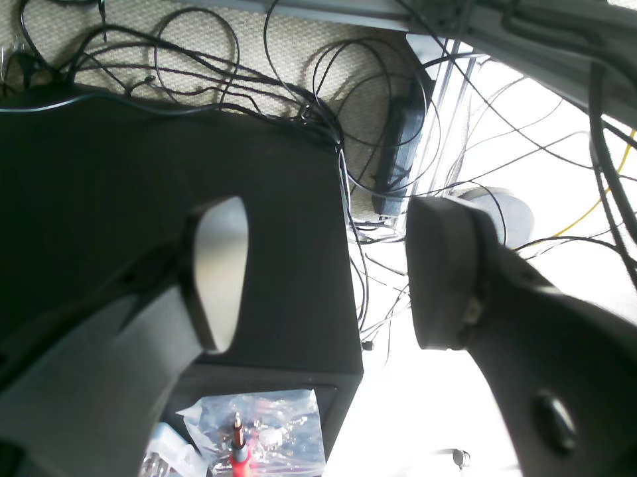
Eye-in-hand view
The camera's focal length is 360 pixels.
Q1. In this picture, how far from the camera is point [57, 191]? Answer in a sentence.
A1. The camera is separated from point [57, 191] by 35.9 cm.

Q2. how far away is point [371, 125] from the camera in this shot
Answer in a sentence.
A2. The camera is separated from point [371, 125] by 59.9 cm.

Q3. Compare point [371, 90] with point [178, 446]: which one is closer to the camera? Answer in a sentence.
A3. In the depth comparison of point [371, 90] and point [178, 446], the closer one is point [178, 446].

